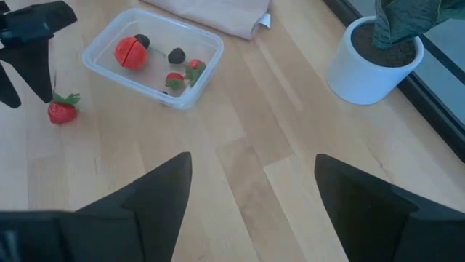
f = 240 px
<question>After a top-bottom mirror of this image, would the tupperware sit in the right or left half?</question>
<answer>left</answer>
<question>Would the NumPy slice img[:, img.shape[1] // 2:] include the tupperware?</question>
<answer>no</answer>
<question>Suppose a grasp at the current spot misses the strawberry seen at (174, 80). Seen from the camera, which side of the empty grasp is the strawberry seen at (174, 80) on, right or left?</question>
<answer>left</answer>
